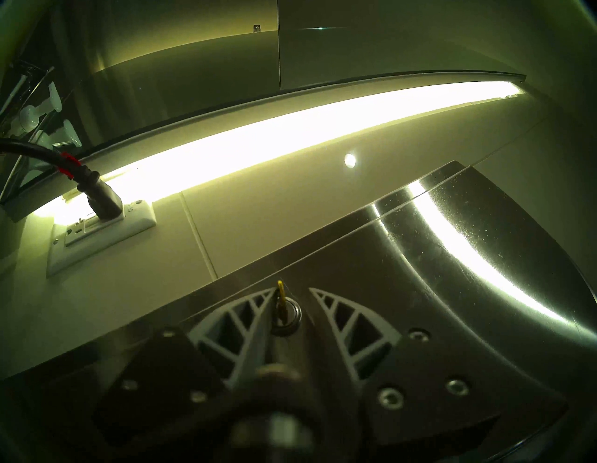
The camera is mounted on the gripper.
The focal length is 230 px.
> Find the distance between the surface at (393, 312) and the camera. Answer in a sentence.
The camera sees the surface at (393, 312) at a depth of 146 millimetres.
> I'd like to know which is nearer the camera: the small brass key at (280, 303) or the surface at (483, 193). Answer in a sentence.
Of the surface at (483, 193) and the small brass key at (280, 303), the one nearer the lens is the small brass key at (280, 303).
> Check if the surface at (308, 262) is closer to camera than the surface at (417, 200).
Yes
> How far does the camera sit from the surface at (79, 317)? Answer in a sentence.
The depth of the surface at (79, 317) is 142 millimetres.
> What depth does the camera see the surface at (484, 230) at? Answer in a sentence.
The surface at (484, 230) appears at a camera distance of 193 millimetres.
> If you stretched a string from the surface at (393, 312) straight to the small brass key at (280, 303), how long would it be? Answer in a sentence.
The surface at (393, 312) and the small brass key at (280, 303) sit about 79 millimetres from each other.
